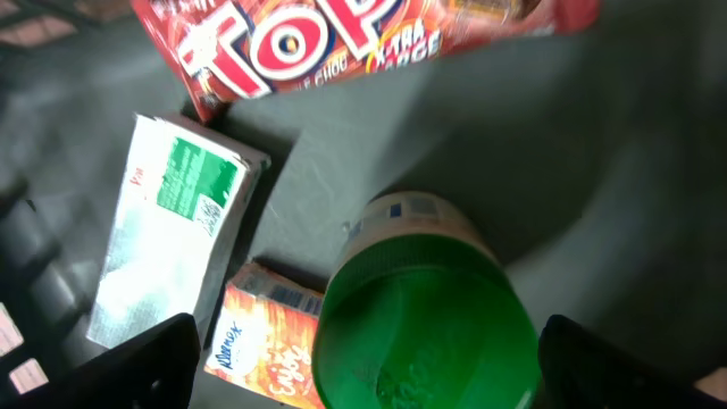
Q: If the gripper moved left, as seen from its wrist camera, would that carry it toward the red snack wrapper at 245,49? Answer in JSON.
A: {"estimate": "yes"}
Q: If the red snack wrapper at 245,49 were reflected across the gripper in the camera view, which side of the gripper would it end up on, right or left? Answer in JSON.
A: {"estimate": "right"}
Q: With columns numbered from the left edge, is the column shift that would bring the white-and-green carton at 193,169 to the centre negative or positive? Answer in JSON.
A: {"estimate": "positive"}
